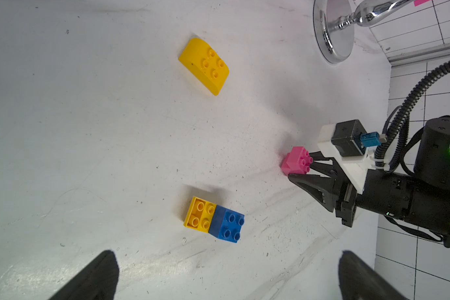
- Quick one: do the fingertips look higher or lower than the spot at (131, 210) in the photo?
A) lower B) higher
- A
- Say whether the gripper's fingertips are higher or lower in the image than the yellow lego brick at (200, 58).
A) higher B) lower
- B
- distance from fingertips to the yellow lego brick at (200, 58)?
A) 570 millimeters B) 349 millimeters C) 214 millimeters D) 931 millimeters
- C
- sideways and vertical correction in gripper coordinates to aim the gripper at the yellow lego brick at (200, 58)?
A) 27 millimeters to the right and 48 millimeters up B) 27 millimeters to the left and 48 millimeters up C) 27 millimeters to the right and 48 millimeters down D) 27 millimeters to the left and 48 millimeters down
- B
